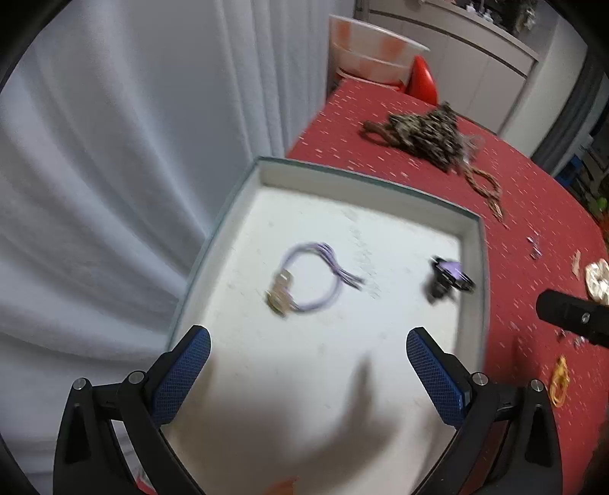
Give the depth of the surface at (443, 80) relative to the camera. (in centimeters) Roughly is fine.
~98 centimeters

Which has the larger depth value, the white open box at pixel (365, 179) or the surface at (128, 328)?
the surface at (128, 328)

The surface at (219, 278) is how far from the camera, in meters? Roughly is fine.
~0.17 meters

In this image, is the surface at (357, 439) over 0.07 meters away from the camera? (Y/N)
Y

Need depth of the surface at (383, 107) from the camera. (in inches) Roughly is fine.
~11 inches

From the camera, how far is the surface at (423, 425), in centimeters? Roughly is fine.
~13 centimeters

